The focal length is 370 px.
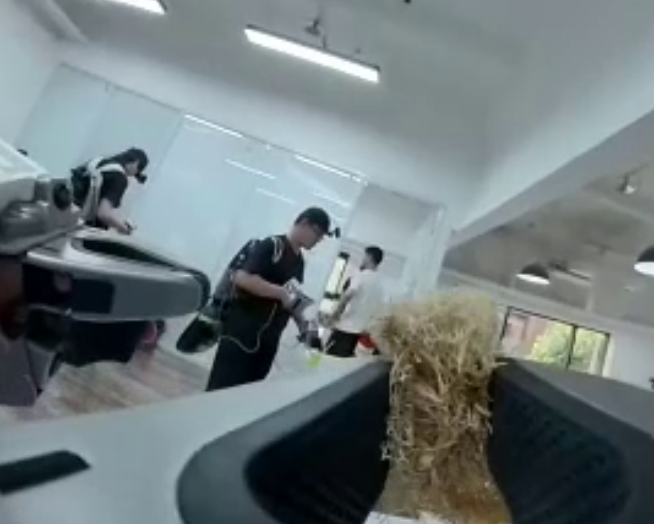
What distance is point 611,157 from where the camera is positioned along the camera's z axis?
1.26 metres

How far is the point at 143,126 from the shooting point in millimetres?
4197

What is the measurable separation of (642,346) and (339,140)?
6593mm

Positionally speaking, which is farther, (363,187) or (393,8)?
(363,187)

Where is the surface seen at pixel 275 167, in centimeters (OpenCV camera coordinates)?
(-57.9, -99.8, 405.3)

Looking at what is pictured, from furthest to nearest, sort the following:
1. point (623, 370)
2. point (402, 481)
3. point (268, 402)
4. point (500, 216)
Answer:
point (623, 370) > point (500, 216) > point (402, 481) > point (268, 402)

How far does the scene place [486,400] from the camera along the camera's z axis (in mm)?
96

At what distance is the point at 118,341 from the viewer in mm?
239

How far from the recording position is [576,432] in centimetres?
6.2

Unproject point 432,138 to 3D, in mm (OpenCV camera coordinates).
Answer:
(1097, -1331, 3743)

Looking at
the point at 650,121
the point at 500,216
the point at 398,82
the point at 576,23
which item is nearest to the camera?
the point at 650,121

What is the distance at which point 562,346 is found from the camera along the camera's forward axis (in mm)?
5735

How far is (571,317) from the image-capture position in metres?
5.57

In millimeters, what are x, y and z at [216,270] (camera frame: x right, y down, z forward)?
(-1147, 102, 4061)

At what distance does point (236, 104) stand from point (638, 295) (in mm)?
6844

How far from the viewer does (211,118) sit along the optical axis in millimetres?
4063

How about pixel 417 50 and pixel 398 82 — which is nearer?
pixel 417 50

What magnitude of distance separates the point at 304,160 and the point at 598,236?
15.484ft

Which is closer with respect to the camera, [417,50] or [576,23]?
[576,23]

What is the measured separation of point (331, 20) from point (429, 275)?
285.7 centimetres

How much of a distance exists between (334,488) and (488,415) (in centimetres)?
4.5

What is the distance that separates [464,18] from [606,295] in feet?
17.00

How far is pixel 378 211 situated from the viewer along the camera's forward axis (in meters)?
4.23
